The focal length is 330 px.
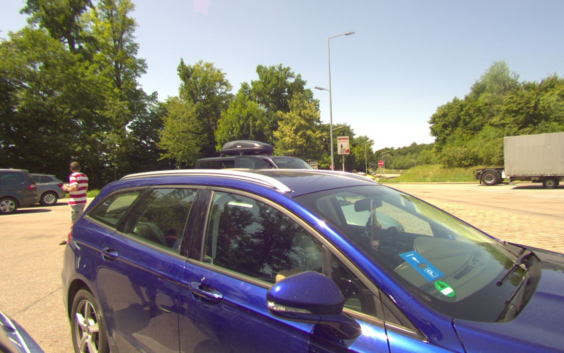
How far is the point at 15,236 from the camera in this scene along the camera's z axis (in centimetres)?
818

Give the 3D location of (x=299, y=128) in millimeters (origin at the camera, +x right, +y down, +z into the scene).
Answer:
(1324, -3627, 25604)

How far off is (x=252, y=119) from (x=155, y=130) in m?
11.9

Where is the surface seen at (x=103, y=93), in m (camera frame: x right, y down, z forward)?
(-16.09, -7.26, 29.70)

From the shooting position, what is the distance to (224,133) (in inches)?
1379

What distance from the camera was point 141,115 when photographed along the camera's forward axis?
38.5m

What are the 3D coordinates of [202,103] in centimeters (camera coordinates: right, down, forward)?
(-1127, -1002, 4693)

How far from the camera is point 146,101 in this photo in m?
42.6

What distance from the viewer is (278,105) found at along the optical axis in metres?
74.5

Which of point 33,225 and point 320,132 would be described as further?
point 320,132

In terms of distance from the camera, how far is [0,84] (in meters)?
24.8

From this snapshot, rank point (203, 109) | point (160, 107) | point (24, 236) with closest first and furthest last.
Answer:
point (24, 236) → point (203, 109) → point (160, 107)

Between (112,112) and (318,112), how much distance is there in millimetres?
15866

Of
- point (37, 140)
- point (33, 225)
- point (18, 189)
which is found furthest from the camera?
point (37, 140)

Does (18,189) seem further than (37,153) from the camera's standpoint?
No

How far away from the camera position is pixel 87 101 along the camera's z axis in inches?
1110

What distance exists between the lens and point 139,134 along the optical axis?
39037 millimetres

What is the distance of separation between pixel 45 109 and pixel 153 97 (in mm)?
15910

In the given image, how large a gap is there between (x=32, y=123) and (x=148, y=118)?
14.5m

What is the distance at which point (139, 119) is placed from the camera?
3863 cm

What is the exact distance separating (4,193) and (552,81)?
5196cm

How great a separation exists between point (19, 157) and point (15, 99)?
427 cm

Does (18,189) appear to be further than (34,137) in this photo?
No
